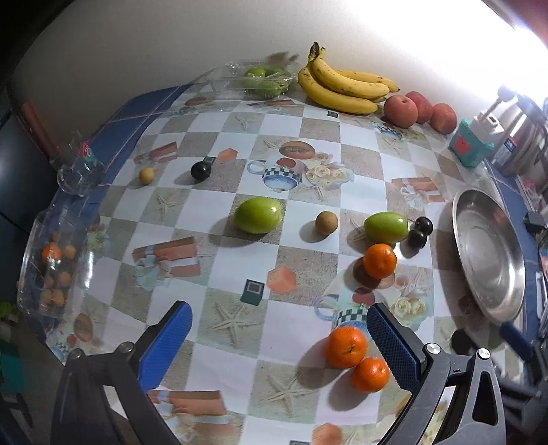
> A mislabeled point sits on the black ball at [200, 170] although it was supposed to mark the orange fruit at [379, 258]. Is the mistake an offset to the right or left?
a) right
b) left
b)
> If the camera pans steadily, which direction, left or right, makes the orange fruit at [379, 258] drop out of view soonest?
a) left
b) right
a)
